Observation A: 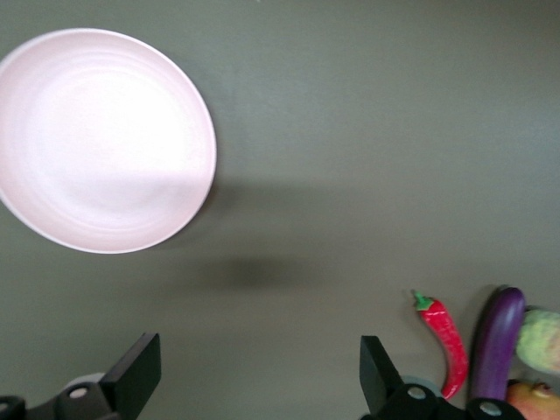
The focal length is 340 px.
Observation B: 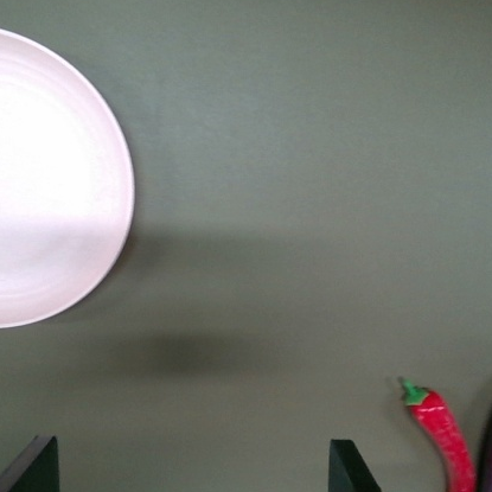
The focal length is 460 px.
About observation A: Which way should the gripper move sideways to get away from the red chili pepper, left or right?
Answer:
Left
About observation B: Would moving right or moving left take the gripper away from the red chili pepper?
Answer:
Left
